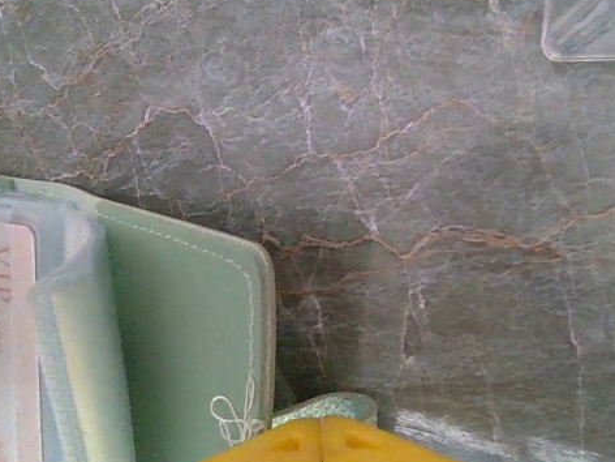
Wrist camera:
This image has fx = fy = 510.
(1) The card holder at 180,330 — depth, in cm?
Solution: Maybe 12.4 centimeters.
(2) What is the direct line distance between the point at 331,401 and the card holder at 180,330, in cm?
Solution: Estimated: 4.0 centimeters.
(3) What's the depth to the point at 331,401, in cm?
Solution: It's roughly 11.6 centimeters from the lens.
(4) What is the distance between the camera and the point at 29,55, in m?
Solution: 0.142 meters or so.
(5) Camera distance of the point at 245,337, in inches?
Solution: Looks like 4.6 inches.
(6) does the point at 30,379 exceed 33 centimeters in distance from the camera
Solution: Nope
